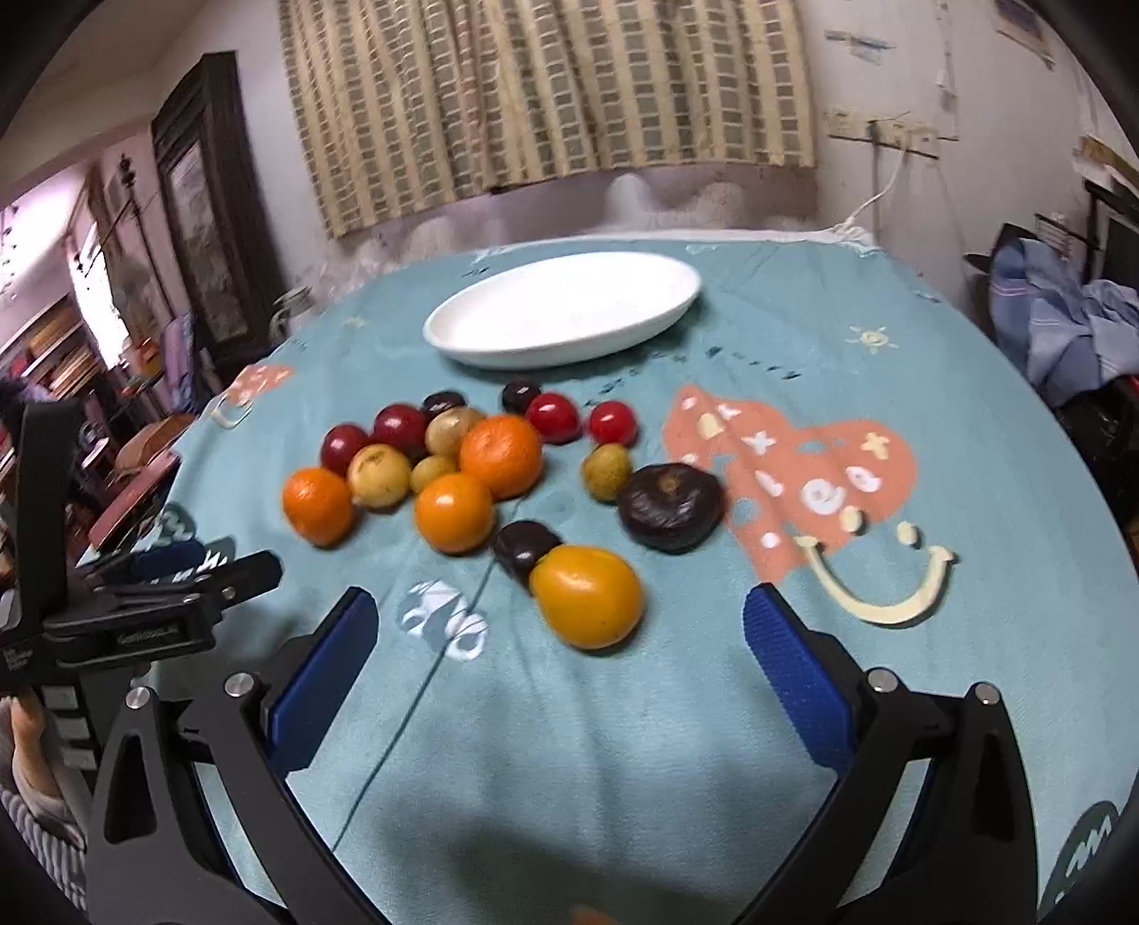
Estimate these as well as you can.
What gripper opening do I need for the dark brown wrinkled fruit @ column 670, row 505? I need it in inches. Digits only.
1.8
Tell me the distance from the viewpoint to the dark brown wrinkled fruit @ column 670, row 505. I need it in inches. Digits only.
7.3
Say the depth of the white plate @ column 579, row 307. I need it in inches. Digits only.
16.7
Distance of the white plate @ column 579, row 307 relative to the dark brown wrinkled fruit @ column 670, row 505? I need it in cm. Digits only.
29.9
